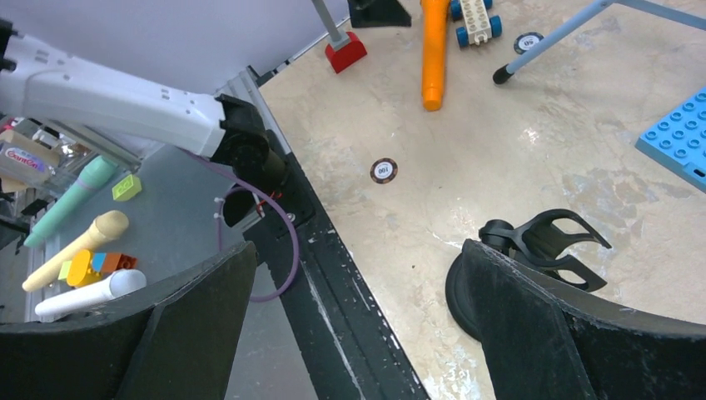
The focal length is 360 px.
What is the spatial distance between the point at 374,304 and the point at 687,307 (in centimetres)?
30.3

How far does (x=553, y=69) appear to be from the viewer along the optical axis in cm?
47.6

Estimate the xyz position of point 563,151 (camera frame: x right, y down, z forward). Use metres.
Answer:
(0.242, -0.064, 0.427)

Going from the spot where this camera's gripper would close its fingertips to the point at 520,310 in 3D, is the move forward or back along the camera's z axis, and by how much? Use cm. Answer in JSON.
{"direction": "back", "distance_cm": 5.2}

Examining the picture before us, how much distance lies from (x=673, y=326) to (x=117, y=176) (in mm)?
861

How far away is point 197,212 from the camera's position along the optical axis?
0.605 meters

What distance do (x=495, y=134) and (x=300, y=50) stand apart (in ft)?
1.530

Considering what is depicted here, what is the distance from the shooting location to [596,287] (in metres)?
0.213

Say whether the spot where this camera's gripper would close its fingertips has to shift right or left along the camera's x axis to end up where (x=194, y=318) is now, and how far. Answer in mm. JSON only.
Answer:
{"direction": "left", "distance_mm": 42}

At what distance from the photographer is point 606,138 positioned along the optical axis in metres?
0.413

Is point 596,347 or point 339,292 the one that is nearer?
point 596,347

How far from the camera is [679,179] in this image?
0.369 m

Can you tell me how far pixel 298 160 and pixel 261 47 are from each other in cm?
28.6

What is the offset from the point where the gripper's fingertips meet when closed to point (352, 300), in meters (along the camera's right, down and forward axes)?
(-0.007, 0.091, 0.298)

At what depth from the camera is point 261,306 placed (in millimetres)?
486

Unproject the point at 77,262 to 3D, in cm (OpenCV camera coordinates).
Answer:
(-47.9, 9.7, 60.5)

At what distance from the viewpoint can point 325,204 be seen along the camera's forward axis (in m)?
0.525

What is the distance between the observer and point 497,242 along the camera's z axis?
0.230 meters

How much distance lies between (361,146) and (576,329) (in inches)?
19.23

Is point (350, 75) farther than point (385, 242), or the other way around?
point (350, 75)

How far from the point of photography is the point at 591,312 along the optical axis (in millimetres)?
76

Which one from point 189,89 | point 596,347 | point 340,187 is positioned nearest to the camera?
point 596,347

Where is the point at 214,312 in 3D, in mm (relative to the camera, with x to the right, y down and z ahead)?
(-44, 33, 109)

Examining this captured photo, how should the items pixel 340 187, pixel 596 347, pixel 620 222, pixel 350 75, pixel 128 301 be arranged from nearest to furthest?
pixel 596 347, pixel 128 301, pixel 620 222, pixel 340 187, pixel 350 75

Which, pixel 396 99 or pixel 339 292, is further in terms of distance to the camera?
pixel 396 99

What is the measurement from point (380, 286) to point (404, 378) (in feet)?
0.349

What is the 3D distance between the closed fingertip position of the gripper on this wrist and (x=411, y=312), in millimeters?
292
